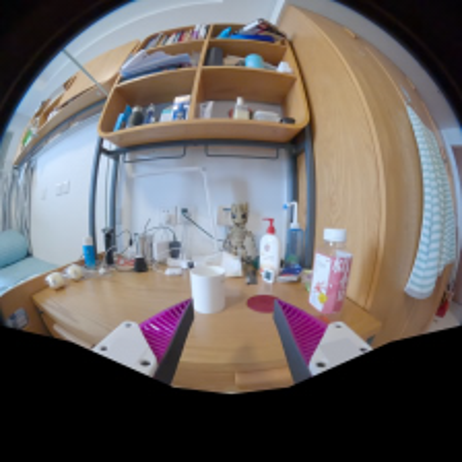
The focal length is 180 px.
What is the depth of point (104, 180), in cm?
71.9
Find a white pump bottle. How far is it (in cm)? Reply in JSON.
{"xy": [269, 252], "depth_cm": 56.1}
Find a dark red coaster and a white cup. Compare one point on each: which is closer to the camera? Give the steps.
Dark red coaster: pixel (265, 304), depth ≈ 39.2 cm
White cup: pixel (211, 287), depth ≈ 34.0 cm
Compare the depths: 34.0 < 39.2
Closer: white cup
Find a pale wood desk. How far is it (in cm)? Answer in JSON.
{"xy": [124, 310], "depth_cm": 31.4}
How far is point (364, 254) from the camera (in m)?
0.338
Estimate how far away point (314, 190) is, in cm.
58.4
